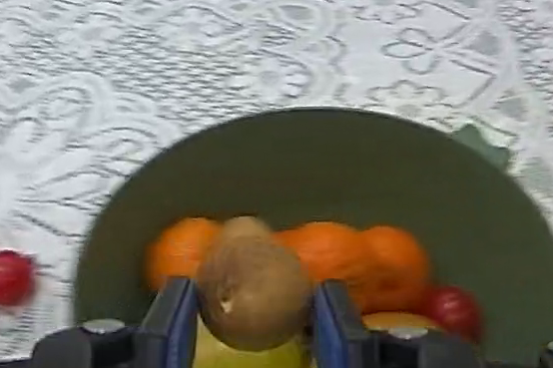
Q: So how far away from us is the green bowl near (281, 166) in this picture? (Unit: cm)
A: 35.9 centimetres.
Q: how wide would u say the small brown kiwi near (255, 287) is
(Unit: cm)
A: 2.4 centimetres.
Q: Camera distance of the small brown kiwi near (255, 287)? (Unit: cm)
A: 14.2 centimetres.
